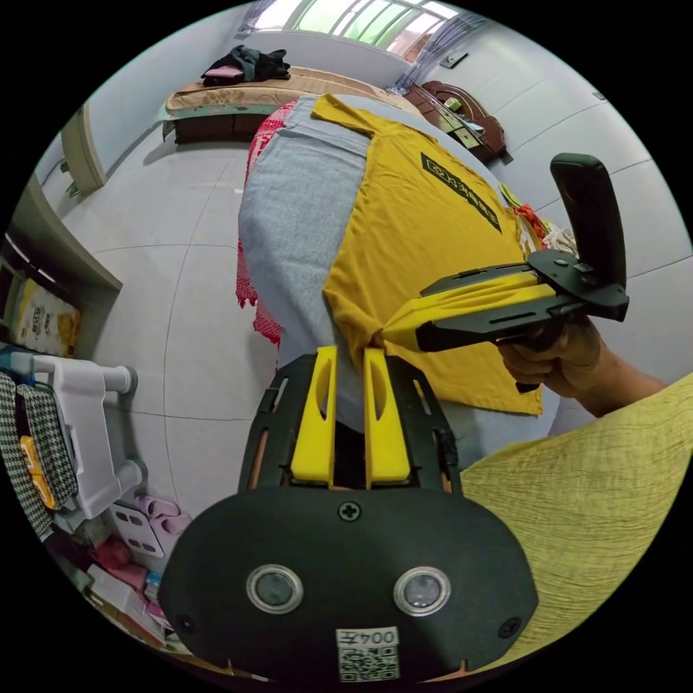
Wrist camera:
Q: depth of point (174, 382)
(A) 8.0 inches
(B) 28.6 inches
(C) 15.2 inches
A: B
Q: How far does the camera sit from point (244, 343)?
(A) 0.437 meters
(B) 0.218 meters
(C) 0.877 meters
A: C
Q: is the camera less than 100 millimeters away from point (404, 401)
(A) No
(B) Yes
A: B
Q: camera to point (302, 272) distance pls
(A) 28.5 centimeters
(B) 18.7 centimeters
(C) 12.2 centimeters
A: B
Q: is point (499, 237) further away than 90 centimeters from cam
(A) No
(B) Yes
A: A
